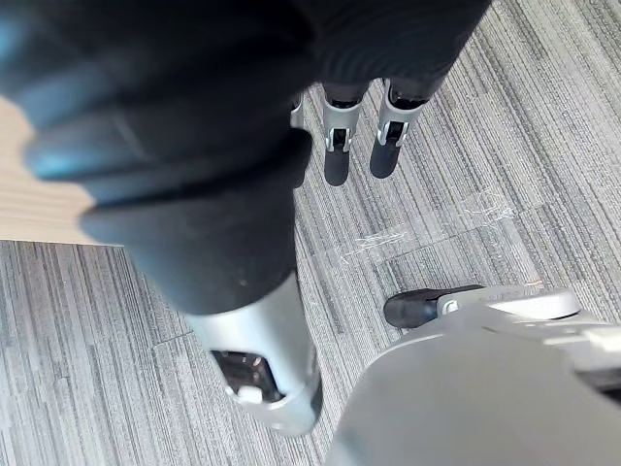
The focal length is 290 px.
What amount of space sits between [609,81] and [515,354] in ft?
1.94

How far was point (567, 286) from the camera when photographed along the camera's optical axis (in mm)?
461

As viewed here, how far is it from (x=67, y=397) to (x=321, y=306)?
84.7 centimetres

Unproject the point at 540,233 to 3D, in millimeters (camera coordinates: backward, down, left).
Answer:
(-477, -18, -390)

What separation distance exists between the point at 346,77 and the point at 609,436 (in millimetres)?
131

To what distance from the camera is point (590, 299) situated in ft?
1.48

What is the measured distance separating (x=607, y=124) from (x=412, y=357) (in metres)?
0.57

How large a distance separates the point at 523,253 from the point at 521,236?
0.03 m

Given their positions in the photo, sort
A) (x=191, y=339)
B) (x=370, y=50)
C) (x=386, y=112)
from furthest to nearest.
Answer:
1. (x=191, y=339)
2. (x=386, y=112)
3. (x=370, y=50)

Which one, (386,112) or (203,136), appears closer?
(203,136)

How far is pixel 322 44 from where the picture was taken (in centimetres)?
5.5

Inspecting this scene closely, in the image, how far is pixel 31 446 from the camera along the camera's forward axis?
93.1 cm

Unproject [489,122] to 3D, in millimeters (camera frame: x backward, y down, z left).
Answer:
(-507, -211, -324)

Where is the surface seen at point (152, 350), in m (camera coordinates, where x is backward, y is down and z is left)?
(-0.742, 0.268, 0.376)

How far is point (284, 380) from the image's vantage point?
0.201 feet

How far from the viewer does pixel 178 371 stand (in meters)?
0.71

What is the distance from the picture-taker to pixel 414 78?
0.243 feet

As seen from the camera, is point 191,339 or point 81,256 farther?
point 81,256

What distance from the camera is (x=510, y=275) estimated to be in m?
0.49

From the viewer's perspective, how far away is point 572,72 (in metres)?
0.47

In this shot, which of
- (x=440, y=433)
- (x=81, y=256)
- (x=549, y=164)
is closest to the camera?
(x=440, y=433)

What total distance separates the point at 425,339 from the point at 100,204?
0.578ft

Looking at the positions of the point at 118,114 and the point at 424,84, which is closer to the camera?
the point at 118,114
